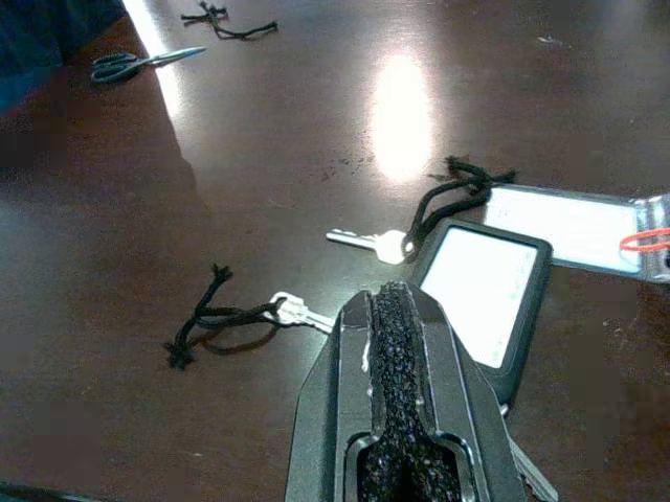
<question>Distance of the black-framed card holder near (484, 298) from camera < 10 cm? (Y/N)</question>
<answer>N</answer>
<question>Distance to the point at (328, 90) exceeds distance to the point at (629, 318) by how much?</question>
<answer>19.1 cm</answer>
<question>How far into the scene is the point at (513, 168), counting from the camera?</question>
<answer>28.3 cm</answer>
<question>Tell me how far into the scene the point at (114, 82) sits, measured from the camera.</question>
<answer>47.3 cm</answer>
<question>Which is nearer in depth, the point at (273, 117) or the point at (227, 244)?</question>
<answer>the point at (227, 244)</answer>
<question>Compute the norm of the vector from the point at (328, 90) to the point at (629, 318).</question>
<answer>30.2 cm</answer>
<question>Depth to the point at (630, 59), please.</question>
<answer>35.4 cm</answer>
